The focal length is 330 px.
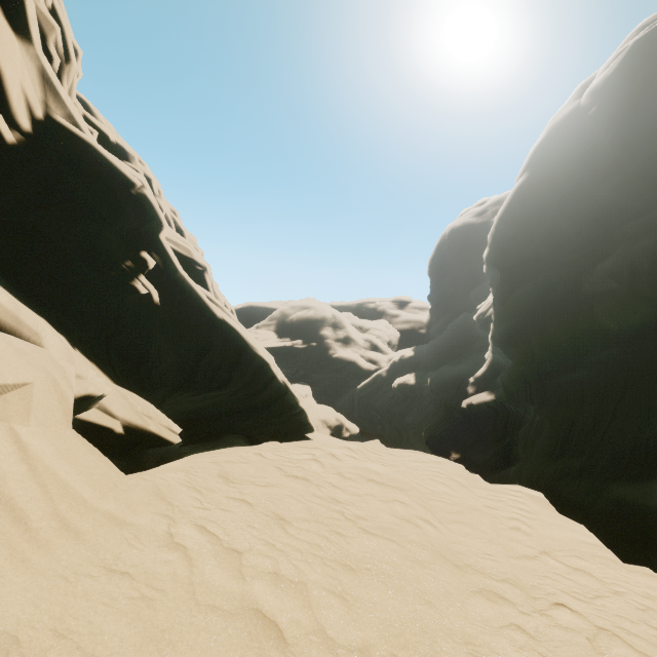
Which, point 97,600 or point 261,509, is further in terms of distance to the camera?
point 261,509

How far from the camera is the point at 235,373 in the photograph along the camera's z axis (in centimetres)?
1520

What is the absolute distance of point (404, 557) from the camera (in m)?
4.27

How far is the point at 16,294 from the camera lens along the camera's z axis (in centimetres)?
798

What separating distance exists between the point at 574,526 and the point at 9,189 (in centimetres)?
1491

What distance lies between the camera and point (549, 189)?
25.4 m

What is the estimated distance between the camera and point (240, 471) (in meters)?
5.65

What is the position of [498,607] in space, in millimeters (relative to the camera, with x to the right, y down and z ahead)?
(2001, 3283, 3869)

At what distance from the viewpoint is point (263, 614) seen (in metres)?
2.97

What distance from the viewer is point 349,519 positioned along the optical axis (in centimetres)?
483

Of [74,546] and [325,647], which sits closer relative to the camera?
[325,647]

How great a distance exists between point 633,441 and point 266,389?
18.7 m

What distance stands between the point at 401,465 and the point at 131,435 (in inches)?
280

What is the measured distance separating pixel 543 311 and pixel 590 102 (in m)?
14.5

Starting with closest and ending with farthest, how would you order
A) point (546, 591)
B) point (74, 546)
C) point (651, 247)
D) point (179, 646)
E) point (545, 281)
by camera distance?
point (179, 646) < point (74, 546) < point (546, 591) < point (651, 247) < point (545, 281)

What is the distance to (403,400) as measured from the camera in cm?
5647

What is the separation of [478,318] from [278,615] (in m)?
50.0

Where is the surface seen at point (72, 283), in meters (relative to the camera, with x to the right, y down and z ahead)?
(-7.28, -1.27, 9.34)

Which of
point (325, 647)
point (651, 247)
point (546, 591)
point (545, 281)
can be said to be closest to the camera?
point (325, 647)

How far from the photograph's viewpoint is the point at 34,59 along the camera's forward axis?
831 centimetres

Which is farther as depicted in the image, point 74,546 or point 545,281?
point 545,281

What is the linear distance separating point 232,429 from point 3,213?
13155mm

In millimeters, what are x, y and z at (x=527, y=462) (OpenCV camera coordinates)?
(14390, 9705, 23797)
